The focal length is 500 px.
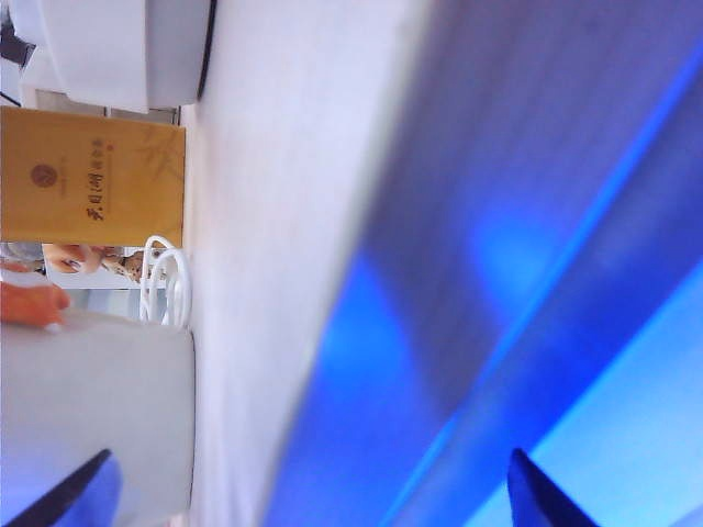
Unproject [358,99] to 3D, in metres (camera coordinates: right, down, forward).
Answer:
(0.000, -0.014, 0.043)

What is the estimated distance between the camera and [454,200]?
44 millimetres

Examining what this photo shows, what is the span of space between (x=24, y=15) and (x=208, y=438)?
0.145 m

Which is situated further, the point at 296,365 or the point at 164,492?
the point at 164,492

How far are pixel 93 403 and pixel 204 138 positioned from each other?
105mm

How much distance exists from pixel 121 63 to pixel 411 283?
0.166 metres

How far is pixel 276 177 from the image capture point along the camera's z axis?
7.4cm

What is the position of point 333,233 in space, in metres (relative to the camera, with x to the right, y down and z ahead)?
(-0.002, -0.003, 0.049)

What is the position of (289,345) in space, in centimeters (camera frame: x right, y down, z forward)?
(-0.9, 1.1, 6.3)

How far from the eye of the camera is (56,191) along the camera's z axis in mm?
316

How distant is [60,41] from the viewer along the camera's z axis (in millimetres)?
160

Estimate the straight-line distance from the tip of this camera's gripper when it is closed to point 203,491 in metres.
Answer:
0.077

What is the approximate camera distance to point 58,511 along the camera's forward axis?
75mm

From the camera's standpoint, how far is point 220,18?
0.155 m

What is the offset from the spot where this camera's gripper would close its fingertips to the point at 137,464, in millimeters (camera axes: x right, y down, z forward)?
(-70, 35, 84)

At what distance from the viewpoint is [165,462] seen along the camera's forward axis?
0.606 ft

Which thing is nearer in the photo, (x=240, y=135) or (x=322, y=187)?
(x=322, y=187)

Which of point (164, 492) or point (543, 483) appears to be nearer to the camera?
point (543, 483)

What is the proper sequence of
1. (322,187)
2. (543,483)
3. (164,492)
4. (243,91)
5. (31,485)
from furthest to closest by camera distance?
(164,492), (31,485), (243,91), (543,483), (322,187)

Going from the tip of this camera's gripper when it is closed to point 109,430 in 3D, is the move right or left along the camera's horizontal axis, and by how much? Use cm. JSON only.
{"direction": "left", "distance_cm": 7.8}

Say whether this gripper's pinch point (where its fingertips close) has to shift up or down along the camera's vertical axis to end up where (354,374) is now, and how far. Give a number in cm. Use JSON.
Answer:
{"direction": "up", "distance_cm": 2.4}

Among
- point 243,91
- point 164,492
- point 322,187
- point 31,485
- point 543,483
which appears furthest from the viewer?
point 164,492

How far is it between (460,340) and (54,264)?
16.68 inches

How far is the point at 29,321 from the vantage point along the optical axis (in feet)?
0.590

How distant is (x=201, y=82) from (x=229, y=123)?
0.098m

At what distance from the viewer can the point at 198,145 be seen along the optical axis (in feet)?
0.768

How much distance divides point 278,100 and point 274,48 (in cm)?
1.0
